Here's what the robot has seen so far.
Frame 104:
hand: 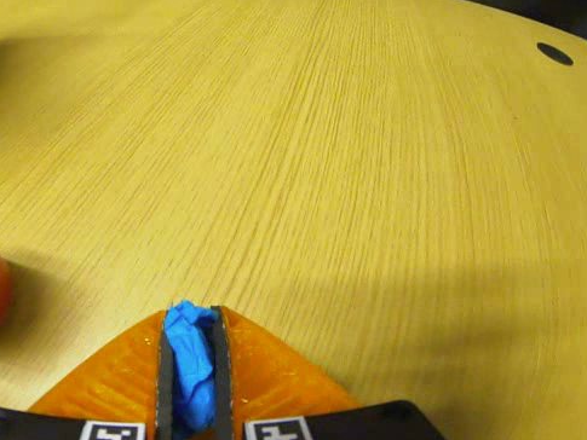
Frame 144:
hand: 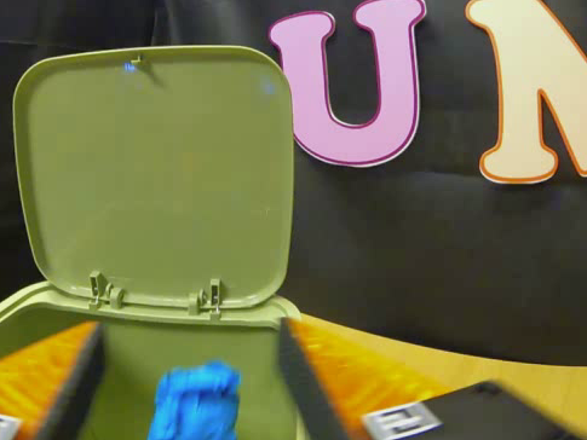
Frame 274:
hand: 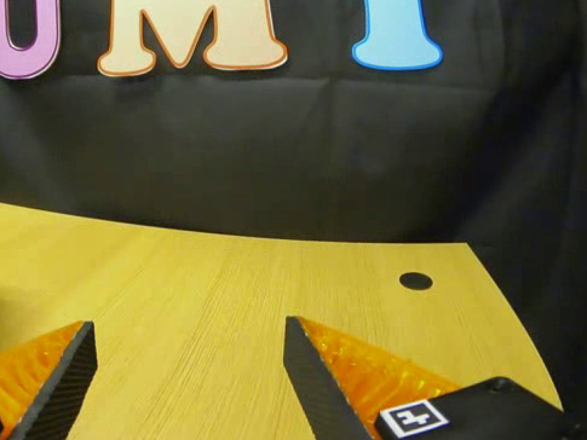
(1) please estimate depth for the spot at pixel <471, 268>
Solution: ~66.8 centimetres
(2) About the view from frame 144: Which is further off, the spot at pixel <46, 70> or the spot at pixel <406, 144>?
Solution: the spot at pixel <406, 144>
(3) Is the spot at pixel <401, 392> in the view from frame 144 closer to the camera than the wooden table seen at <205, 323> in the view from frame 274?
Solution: yes
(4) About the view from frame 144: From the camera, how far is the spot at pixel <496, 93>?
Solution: ~52.5 centimetres
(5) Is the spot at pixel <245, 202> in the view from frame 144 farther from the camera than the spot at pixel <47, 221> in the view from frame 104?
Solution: yes
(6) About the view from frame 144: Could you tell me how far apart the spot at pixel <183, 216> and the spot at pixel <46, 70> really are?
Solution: ~14.6 centimetres
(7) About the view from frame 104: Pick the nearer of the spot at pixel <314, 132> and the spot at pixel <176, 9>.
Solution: the spot at pixel <314, 132>
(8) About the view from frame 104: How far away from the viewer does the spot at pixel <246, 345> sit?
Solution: ~12.2 centimetres
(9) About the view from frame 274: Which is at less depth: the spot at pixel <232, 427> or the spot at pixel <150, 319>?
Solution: the spot at pixel <232, 427>
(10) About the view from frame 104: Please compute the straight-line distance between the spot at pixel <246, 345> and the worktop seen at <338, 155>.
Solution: ~15.3 centimetres
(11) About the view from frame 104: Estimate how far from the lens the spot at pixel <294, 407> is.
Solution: ~9.0 centimetres
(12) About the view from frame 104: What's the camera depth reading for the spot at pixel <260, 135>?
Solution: ~24.2 centimetres
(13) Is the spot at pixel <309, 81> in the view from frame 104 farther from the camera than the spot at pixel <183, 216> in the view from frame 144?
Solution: yes
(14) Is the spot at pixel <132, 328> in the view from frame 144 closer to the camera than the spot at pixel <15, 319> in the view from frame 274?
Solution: yes
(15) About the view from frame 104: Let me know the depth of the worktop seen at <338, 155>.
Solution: ~23.9 centimetres
